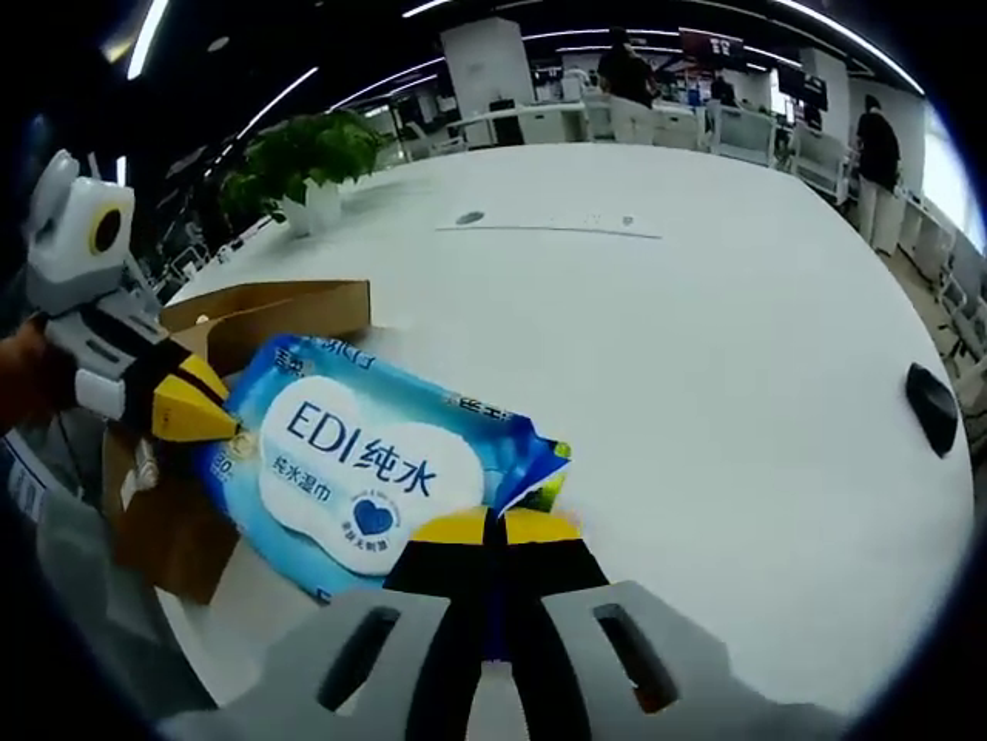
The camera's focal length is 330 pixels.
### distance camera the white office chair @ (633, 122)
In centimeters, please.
Looking through the camera, the white office chair @ (633, 122) is about 176.7 centimeters away.

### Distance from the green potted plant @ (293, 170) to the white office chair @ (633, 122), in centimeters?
The actual distance between the white office chair @ (633, 122) and the green potted plant @ (293, 170) is close to 239.4 centimeters.

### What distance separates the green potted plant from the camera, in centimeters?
From where the picture was taken, the green potted plant is about 47.0 centimeters away.

